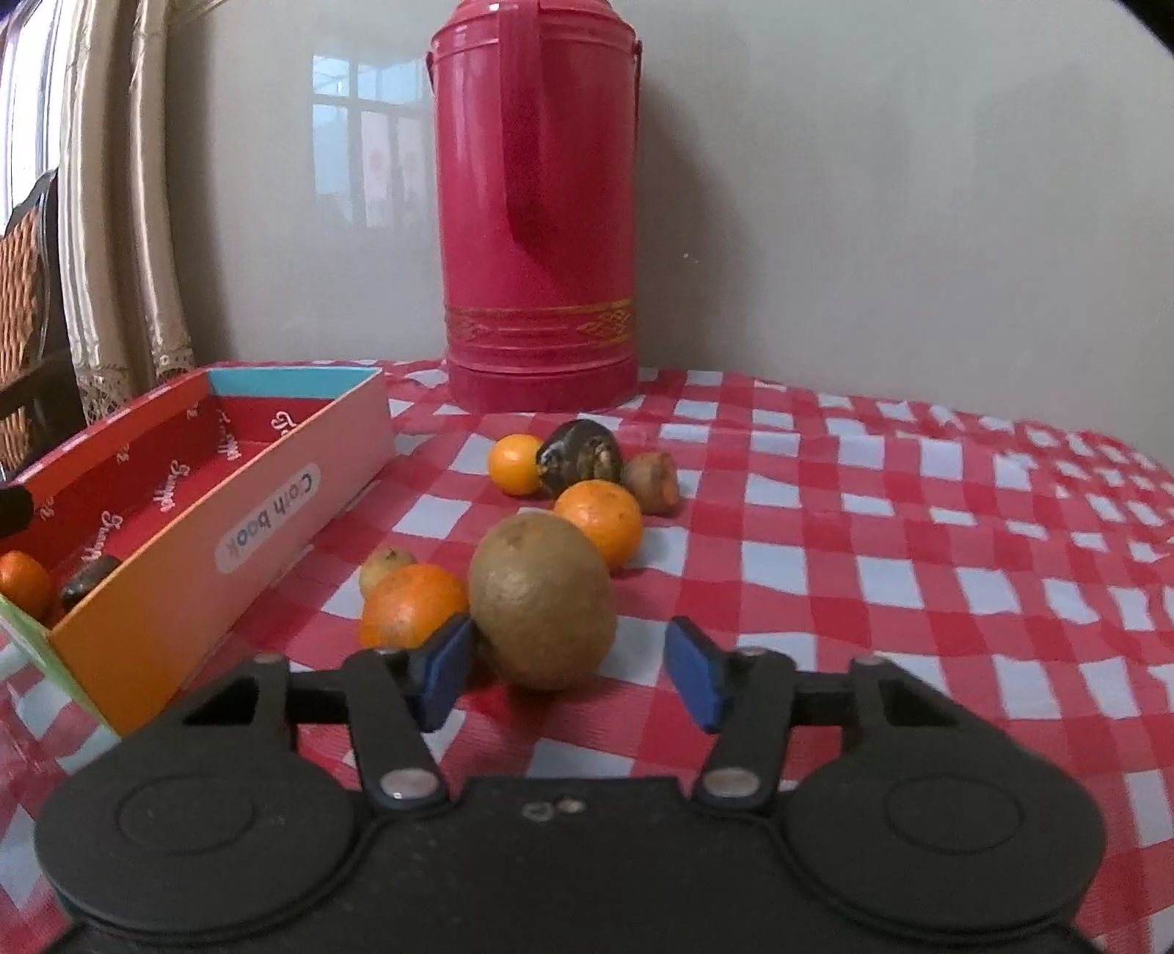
Q: Give me the width of the kiwi at (540, 584), please. Give it in centimeters. Number only.
A: 4.2
Q: Identify the one closer to the camera: the kiwi at (540, 584) or the orange at (601, 508).
A: kiwi
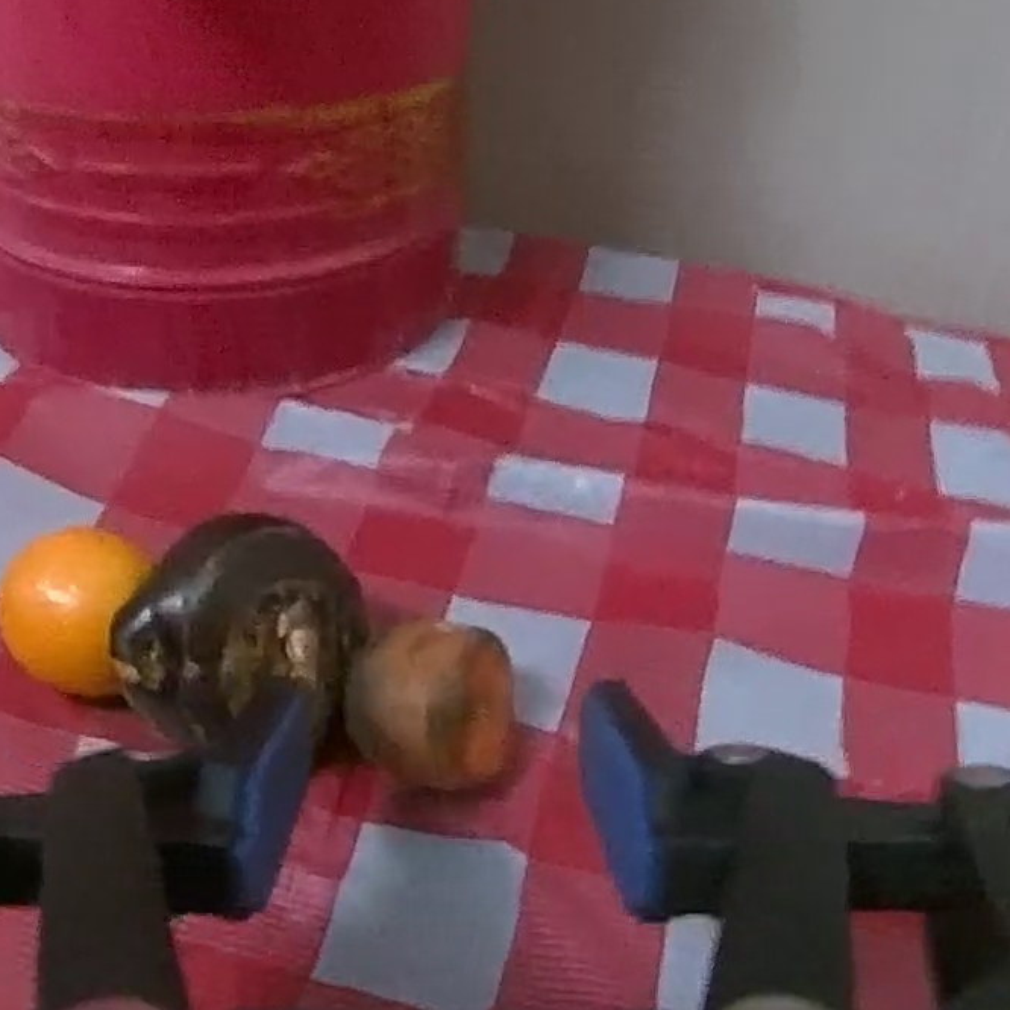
Q: Give me the width of the brown fruit at (432, 684), please. Give it in centimeters. Number only.
A: 2.9
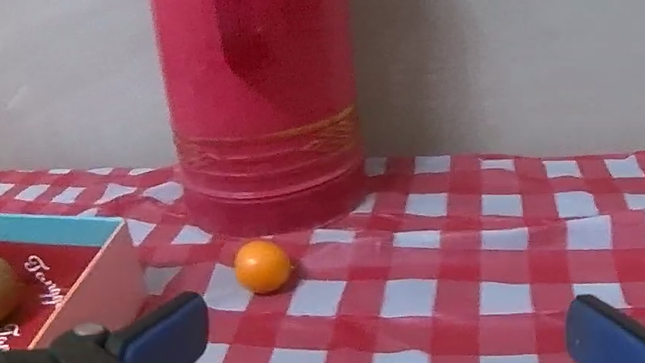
Q: Give me the width of the small orange at (260, 262), please. Give it in centimeters. Number only.
A: 3.3
